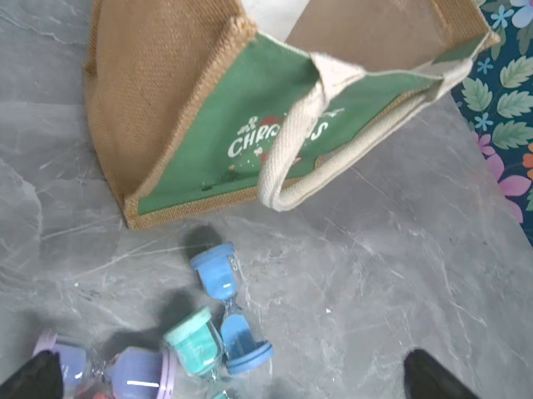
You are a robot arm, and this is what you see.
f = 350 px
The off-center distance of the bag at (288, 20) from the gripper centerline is 60mm right.
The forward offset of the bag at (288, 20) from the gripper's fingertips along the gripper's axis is 394mm.
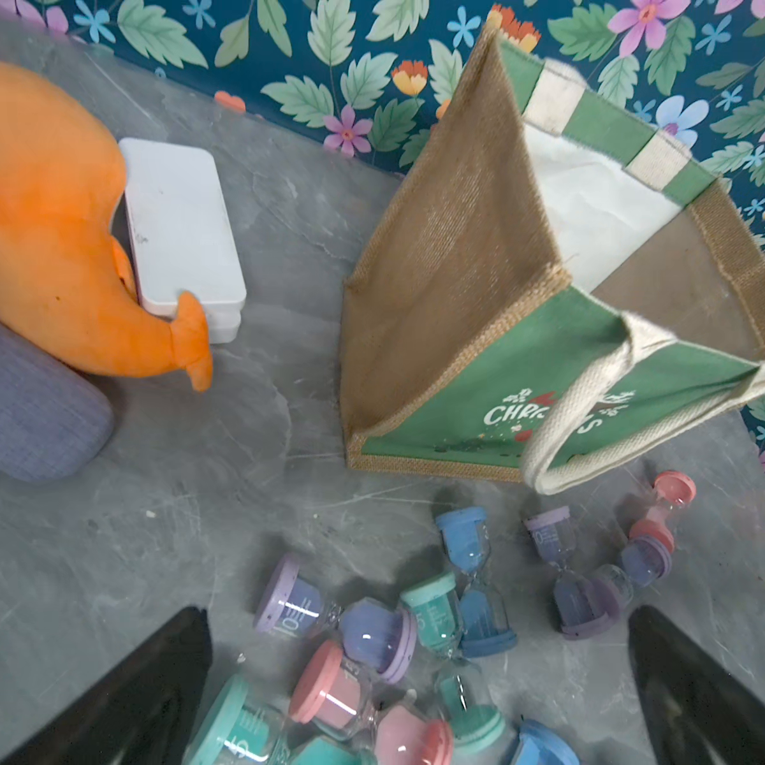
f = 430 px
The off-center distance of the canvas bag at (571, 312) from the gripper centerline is 65mm right.
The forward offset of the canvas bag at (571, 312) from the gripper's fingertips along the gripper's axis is 122mm.
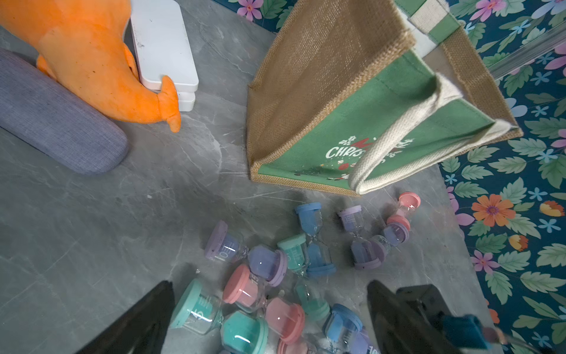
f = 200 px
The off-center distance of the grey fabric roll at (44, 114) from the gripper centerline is 221mm left.
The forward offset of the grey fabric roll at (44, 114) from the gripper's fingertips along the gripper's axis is 133mm.
